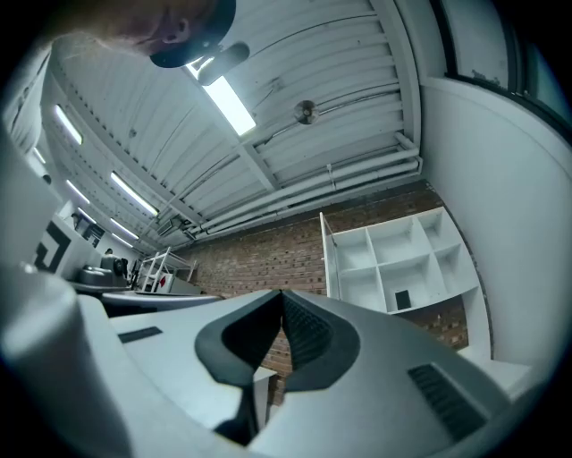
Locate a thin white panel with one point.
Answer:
[323, 247]

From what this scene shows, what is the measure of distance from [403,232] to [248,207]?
1.761 meters

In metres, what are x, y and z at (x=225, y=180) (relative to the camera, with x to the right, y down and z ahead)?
(-0.910, -0.685, 1.897)

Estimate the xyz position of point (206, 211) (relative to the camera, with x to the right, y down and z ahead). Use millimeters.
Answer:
(-1625, -282, 2521)

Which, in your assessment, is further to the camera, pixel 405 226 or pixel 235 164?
pixel 235 164

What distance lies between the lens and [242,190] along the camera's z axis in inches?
79.97

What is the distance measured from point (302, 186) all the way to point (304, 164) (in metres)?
0.411

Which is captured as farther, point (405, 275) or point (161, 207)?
point (161, 207)

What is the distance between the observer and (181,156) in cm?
154.5

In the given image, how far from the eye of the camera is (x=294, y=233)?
5.573ft

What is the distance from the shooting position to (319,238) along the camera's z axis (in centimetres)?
147.8

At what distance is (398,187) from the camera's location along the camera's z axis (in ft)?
4.295

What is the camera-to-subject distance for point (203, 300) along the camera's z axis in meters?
0.096

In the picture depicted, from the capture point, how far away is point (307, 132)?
4.322 feet

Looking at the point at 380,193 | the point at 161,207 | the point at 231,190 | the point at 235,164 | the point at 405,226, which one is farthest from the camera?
the point at 161,207

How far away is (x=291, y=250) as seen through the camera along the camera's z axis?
1572 mm

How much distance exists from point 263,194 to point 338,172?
47.44 inches

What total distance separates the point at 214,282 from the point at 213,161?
1793 millimetres
